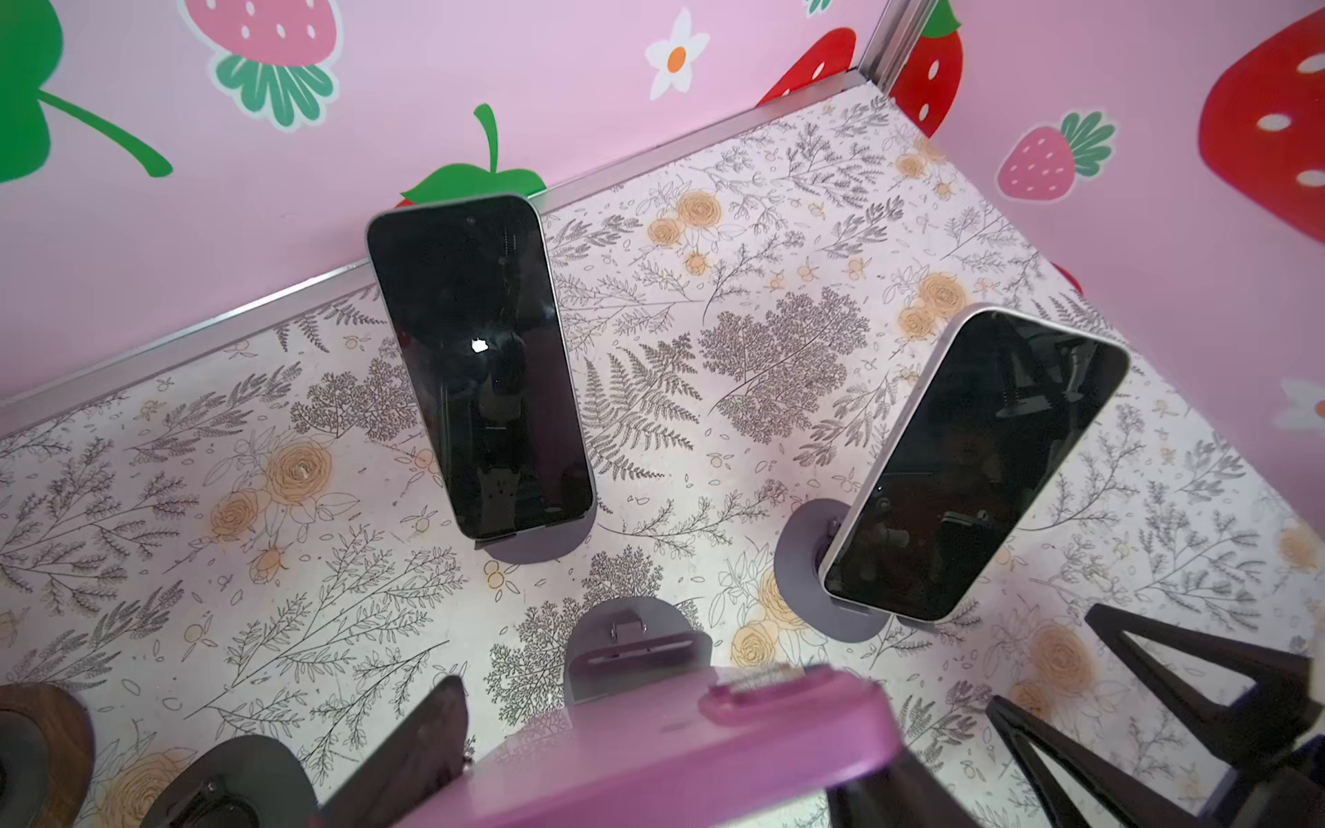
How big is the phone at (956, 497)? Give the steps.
True size ~ 14.7 cm
Opposite edges: (893, 613), (1052, 323)
Apparent size = sqrt((1052 - 893)**2 + (613 - 323)**2) = 331 px
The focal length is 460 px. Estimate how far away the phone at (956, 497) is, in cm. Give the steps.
Depth = focal length * true size / apparent size = 460 * 14.7 / 331 = 20.4 cm
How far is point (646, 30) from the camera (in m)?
0.362
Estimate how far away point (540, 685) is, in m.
0.273
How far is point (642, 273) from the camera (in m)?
0.381
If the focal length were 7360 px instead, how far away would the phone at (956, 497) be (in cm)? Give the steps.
Depth = focal length * true size / apparent size = 7360 * 14.7 / 331 = 326.9 cm
